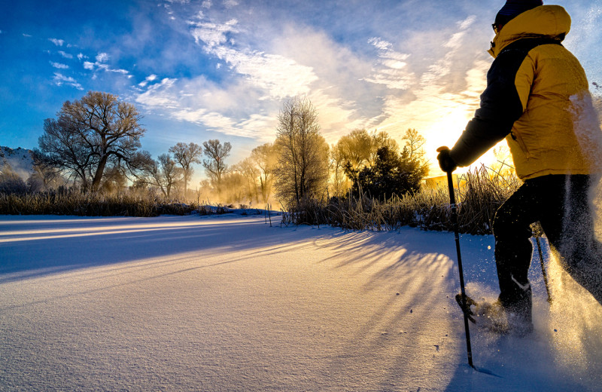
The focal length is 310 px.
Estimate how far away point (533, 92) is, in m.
1.53
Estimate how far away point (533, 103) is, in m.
1.53
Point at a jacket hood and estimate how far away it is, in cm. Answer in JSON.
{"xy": [533, 26], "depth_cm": 154.5}
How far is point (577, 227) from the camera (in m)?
1.42
